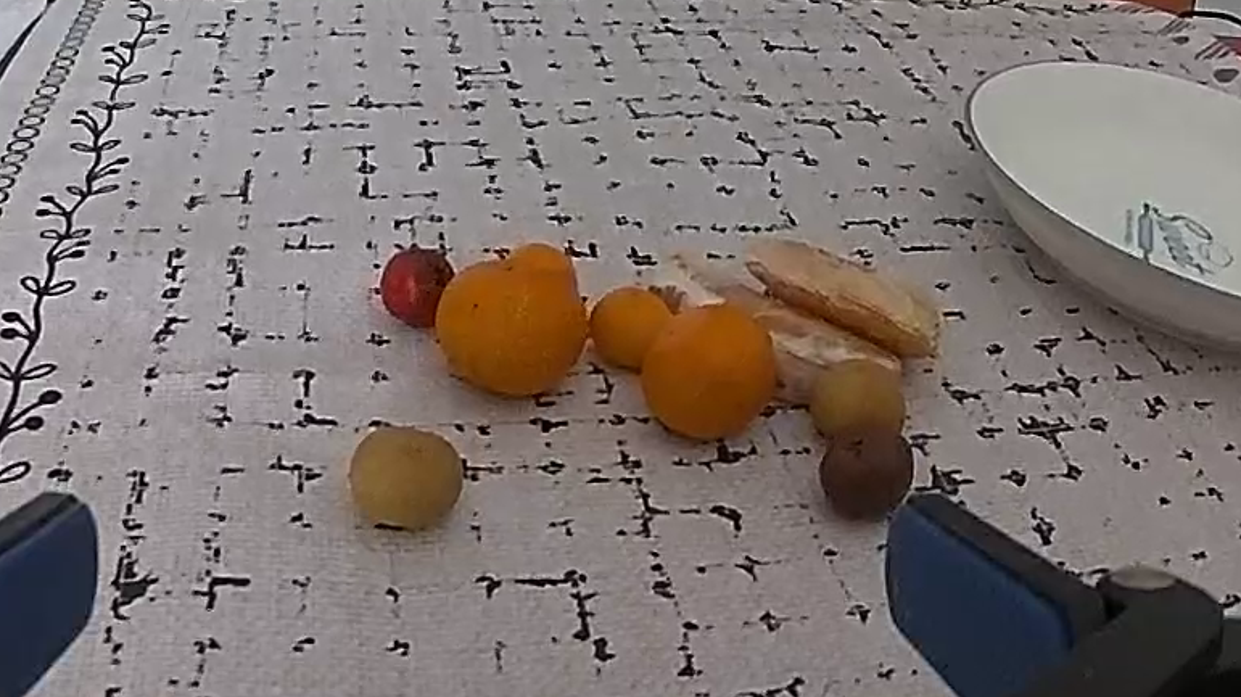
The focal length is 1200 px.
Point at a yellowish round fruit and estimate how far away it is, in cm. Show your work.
Location: (406, 477)
Edge pixels: (344, 473), (463, 485)
Apparent size = sqrt((463 - 344)^2 + (485 - 473)^2) = 120 px
Real size ≈ 2.9 cm
Depth = focal length * real size / apparent size = 1200 * 2.9 / 120 = 29.0 cm
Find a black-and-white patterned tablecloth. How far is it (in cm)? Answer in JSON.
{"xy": [222, 176], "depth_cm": 44.0}
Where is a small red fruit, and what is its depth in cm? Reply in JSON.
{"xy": [414, 285], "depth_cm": 35.7}
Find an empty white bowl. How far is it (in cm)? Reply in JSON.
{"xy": [1198, 219], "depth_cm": 44.7}
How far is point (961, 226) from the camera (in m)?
0.436
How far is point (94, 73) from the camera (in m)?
0.519
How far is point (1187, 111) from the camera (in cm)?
48.4
